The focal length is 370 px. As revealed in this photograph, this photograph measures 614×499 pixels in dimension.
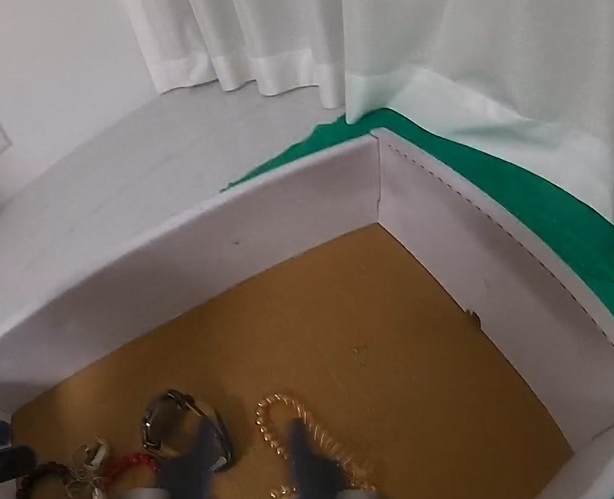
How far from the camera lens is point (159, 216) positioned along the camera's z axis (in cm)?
47.4

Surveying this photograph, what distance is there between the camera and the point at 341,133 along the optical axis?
0.527 m

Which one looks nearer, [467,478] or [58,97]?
[467,478]

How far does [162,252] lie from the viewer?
11.29 inches

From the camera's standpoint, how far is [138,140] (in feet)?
2.265

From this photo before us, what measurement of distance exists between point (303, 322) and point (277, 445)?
107 millimetres

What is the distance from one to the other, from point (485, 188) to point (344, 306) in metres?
0.256

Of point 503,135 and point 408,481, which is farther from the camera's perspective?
point 503,135

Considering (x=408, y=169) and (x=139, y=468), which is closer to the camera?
(x=139, y=468)

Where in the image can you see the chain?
(263, 418)

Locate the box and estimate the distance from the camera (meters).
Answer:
[196, 287], 0.322 meters

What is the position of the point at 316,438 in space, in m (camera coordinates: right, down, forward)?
(0.010, 0.133, 0.238)

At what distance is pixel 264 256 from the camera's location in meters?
0.342

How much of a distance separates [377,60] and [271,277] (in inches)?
13.33

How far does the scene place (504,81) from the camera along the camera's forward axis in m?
0.371

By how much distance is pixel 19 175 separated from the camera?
75.4 centimetres

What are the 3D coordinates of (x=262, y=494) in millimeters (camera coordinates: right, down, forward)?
(-26, 165, 210)

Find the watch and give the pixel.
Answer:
(184,431)

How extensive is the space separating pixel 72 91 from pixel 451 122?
0.854 m

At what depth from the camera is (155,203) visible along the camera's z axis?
1.648 feet
